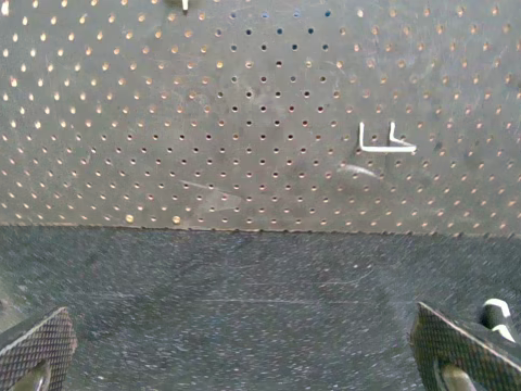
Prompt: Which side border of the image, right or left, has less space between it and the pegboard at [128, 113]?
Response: Left.

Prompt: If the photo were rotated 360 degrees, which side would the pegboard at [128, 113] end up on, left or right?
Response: Left.

